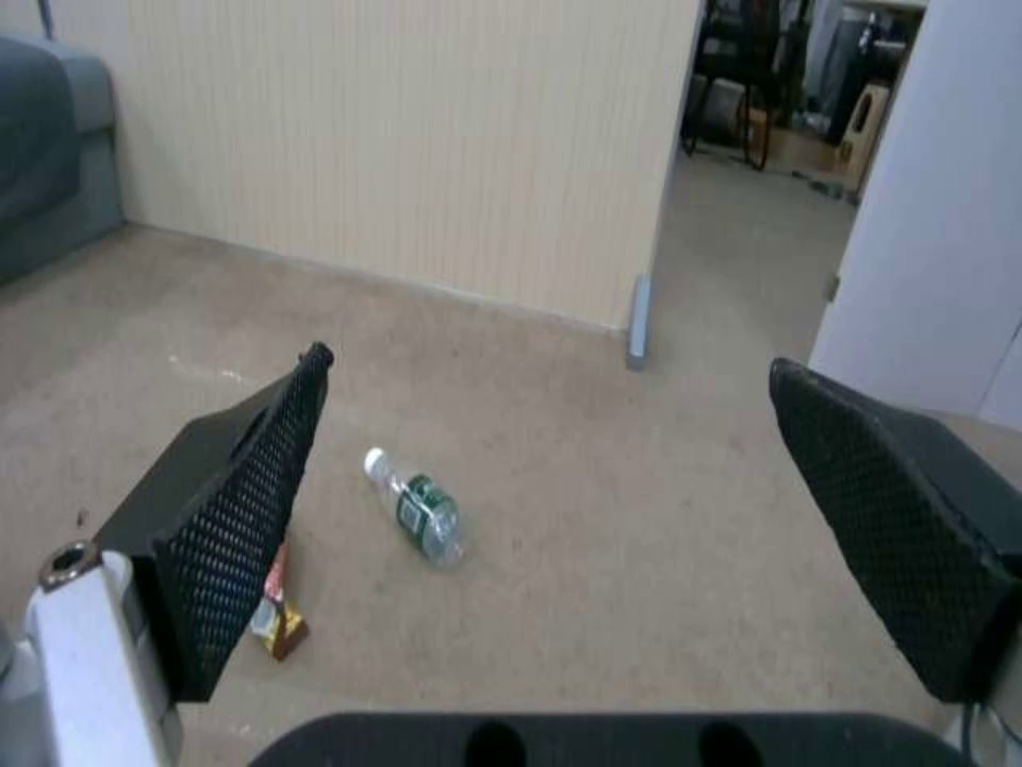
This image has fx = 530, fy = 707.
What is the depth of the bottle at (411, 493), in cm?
65.7
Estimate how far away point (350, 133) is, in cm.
112.5
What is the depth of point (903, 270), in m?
1.03
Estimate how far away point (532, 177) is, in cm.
111.9
